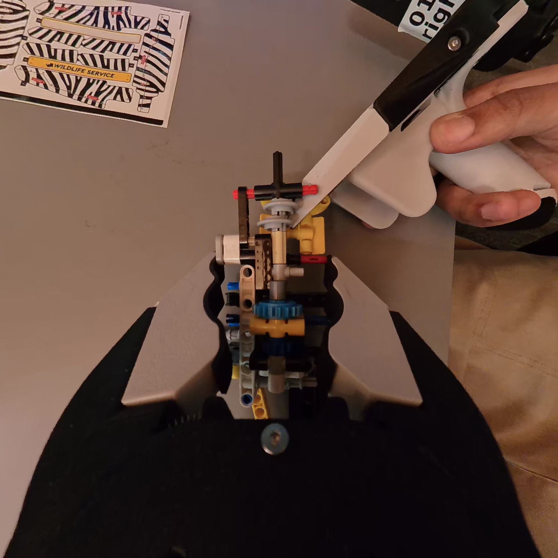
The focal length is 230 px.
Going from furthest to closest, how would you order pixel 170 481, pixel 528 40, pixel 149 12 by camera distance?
pixel 149 12, pixel 528 40, pixel 170 481

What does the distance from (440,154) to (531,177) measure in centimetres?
5.4

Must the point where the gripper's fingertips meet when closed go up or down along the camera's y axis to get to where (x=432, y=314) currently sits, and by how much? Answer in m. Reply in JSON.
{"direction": "down", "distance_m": 0.041}

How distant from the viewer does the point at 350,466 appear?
46 millimetres

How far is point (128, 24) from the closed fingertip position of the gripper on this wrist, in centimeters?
22.5

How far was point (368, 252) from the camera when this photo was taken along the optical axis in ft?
0.578

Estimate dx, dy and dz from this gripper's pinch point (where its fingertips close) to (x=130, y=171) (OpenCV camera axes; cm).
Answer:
(-10.8, -6.4, 1.7)

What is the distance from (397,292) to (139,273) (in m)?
0.184

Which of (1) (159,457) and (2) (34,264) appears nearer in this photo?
(1) (159,457)

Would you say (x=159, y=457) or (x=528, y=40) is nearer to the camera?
(x=159, y=457)

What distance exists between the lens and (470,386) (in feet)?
0.717

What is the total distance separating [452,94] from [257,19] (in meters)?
0.182

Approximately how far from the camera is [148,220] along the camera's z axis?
0.165 m

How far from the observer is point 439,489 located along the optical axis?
0.043 metres

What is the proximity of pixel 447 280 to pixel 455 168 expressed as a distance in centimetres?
8.0

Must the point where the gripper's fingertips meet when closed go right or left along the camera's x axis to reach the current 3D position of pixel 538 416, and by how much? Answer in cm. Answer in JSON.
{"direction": "right", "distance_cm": 23.0}

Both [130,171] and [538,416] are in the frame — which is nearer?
[130,171]

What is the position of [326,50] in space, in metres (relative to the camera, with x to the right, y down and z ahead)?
(0.041, -0.195, 0.200)

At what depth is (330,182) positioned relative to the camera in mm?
118

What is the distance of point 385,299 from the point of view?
172mm

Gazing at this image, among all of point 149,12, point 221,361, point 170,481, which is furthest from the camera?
point 149,12

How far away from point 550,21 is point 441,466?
0.233 meters

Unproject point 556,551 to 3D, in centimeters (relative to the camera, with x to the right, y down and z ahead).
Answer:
(21.8, 21.4, 18.4)

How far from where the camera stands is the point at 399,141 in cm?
12.1

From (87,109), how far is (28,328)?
6.28 inches

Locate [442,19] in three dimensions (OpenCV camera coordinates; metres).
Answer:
(0.101, -0.161, 0.145)

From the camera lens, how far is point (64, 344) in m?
0.148
